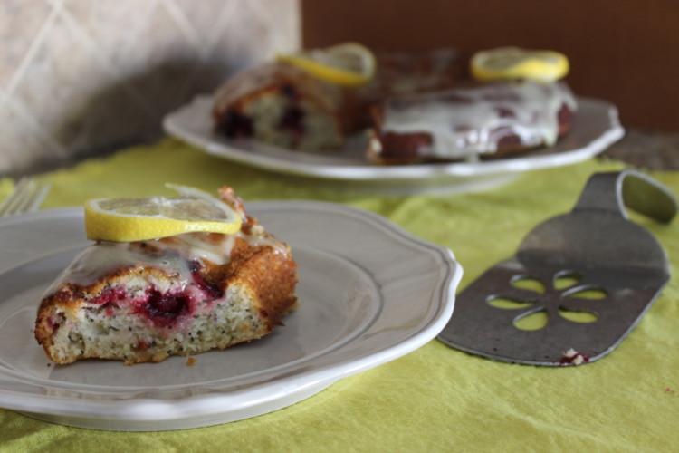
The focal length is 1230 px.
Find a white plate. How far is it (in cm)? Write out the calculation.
Location: (409, 176)
Endpoints: (167, 129), (616, 139)
Apparent size = √((616 − 167)² + (139 − 129)²) = 449 px
Real size ≈ 24.9 cm
Distance = focal length × real size ÷ apparent size = 1230 × 24.9 ÷ 449 = 68.2 cm
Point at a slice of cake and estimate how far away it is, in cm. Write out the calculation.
Location: (167, 294)
Endpoints: (35, 323), (296, 267)
Apparent size = √((296 − 35)² + (323 − 267)²) = 267 px
Real size ≈ 10.0 cm
Distance = focal length × real size ÷ apparent size = 1230 × 10.0 ÷ 267 = 46.1 cm
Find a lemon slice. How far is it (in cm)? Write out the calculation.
Location: (157, 216)
Endpoints: (85, 221), (235, 212)
Apparent size = √((235 − 85)² + (221 − 212)²) = 150 px
Real size ≈ 5.7 cm
Distance = focal length × real size ÷ apparent size = 1230 × 5.7 ÷ 150 = 46.7 cm
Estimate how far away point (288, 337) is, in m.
0.467
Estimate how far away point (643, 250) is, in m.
0.537
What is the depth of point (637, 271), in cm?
53.2
